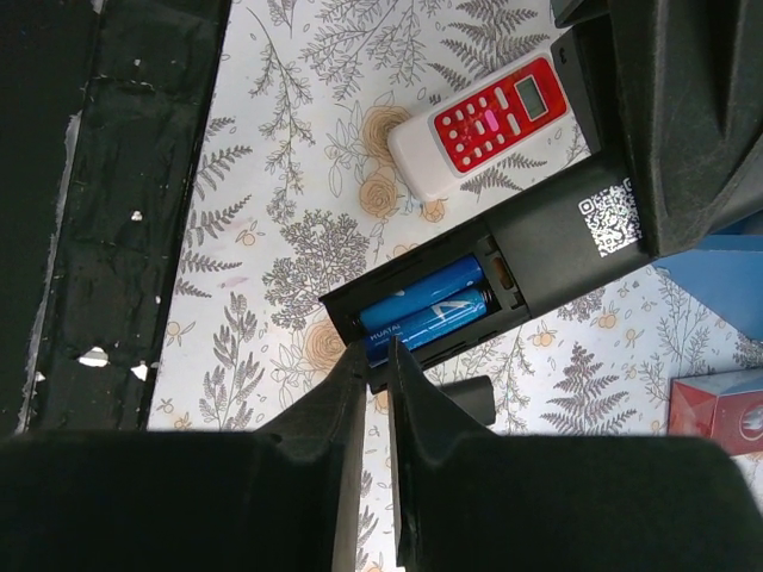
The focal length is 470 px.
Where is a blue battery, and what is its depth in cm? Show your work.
Position in the image: (461, 274)
Edge pixels: (363, 323), (479, 265)
Apparent size = √((479 - 363)² + (323 - 265)²) = 130 px
Real size ≈ 4.1 cm
Distance from the camera = focal length × real size / apparent size = 470 × 4.1 / 130 = 14.8 cm
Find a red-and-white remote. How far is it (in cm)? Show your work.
Position in the image: (446, 145)
Edge pixels: (461, 91), (499, 159)
Apparent size = √((499 - 461)² + (159 - 91)²) = 78 px
Real size ≈ 5.1 cm
Distance from the camera = focal length × real size / apparent size = 470 × 5.1 / 78 = 30.7 cm
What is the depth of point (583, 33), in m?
0.148
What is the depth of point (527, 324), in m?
0.355
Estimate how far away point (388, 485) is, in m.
0.342
